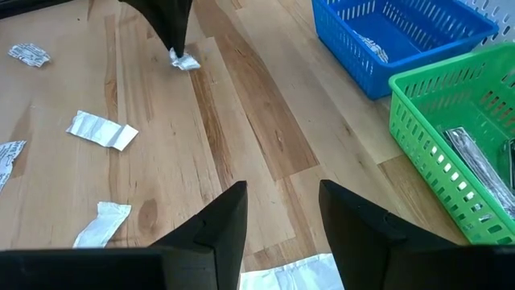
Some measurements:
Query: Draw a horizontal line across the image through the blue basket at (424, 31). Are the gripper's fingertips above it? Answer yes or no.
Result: No
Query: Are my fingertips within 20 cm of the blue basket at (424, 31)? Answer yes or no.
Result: No
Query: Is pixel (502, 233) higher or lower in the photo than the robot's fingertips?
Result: Lower
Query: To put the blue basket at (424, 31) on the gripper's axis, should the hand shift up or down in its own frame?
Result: Up
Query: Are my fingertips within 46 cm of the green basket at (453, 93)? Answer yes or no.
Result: Yes
